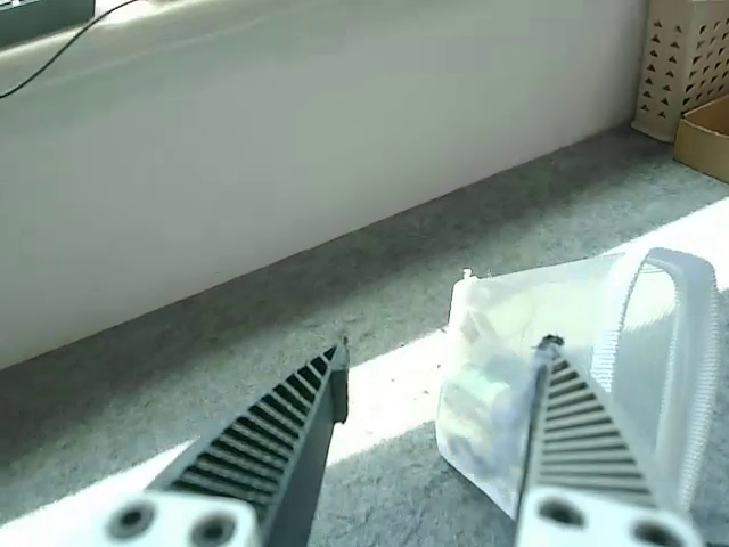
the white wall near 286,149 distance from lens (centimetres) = 48.3
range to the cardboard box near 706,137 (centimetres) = 51.5
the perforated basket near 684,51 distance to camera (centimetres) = 52.9
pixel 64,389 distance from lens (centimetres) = 46.4
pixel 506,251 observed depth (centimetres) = 50.0
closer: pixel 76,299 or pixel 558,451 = pixel 558,451
